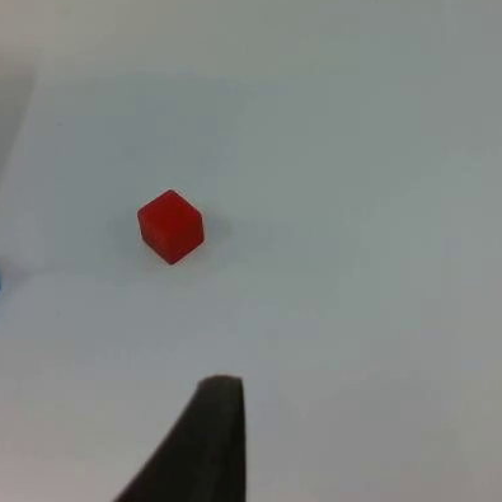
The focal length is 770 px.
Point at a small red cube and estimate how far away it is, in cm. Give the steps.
Pixel: (169, 221)
Endpoints: (152, 201), (190, 251)
Size in pixels = √((190 - 152)² + (251 - 201)²) = 63 px
Real size ≈ 3.9 cm
Depth = focal length · real size / size in pixels = 770 · 3.9 / 63 = 47.7 cm
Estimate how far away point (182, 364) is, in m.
0.437
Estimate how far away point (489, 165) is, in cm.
52.4
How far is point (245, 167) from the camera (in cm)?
53.5
